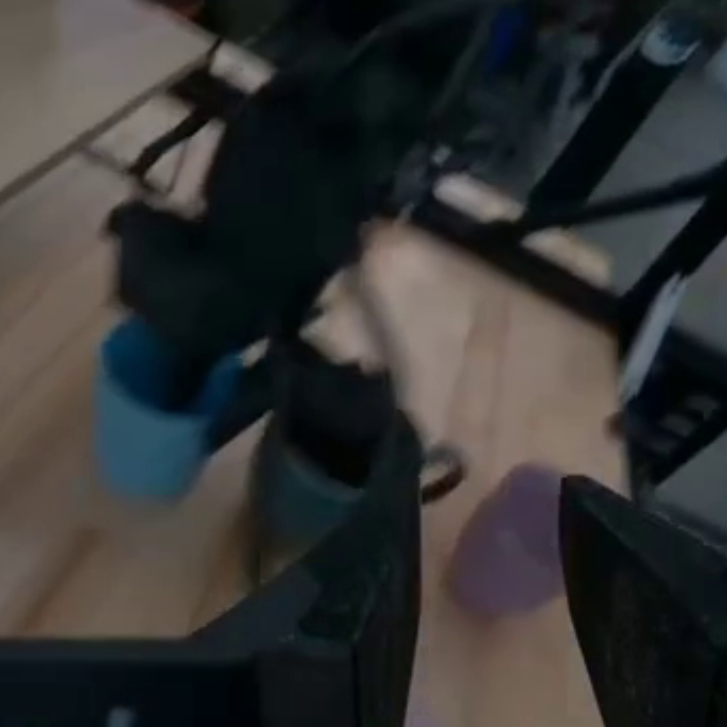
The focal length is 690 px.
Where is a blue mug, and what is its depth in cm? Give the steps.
Position in the image: (154, 448)
Endpoints: (97, 394), (207, 436)
Apparent size = √((207 - 97)² + (436 - 394)²) = 118 px
True size ≈ 6.4 cm
Distance = focal length · true size / apparent size = 690 · 6.4 / 118 = 37.4 cm
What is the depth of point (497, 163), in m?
3.088
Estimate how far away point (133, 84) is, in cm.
48.1
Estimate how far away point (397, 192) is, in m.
0.799
